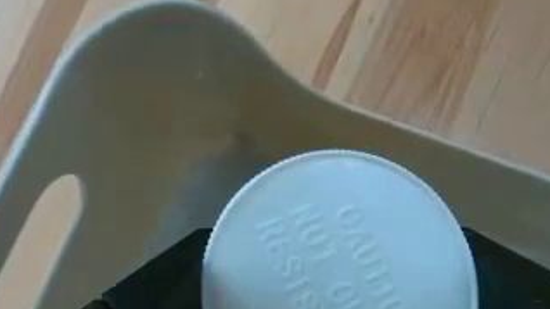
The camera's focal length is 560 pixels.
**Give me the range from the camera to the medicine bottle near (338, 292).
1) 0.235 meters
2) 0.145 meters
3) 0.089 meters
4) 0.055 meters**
3

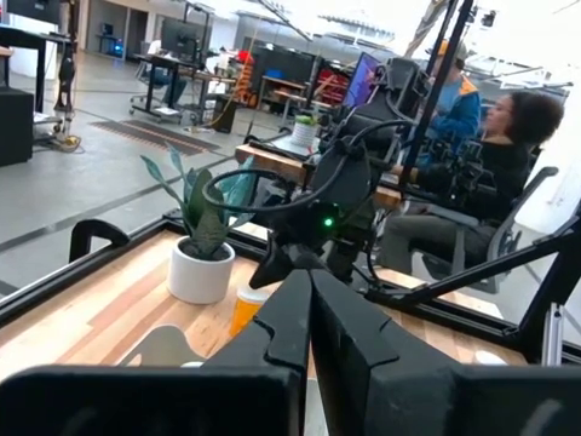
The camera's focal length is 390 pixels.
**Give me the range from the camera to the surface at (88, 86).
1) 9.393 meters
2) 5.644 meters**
2

